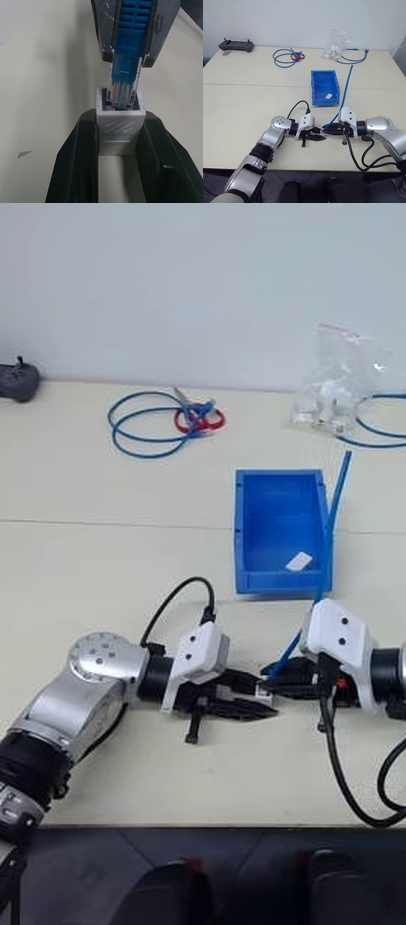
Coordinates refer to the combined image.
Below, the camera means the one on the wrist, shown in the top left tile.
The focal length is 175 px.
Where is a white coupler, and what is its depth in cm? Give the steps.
Pixel: (119, 128)
Edges: (96, 121), (144, 121)
Apparent size = 144 - 96 = 48 px
Real size ≈ 2.0 cm
Distance = focal length * real size / apparent size = 175 * 2.0 / 48 = 7.3 cm
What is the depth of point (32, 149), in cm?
9.8
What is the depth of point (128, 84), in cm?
6.9
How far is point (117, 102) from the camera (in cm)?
7.3
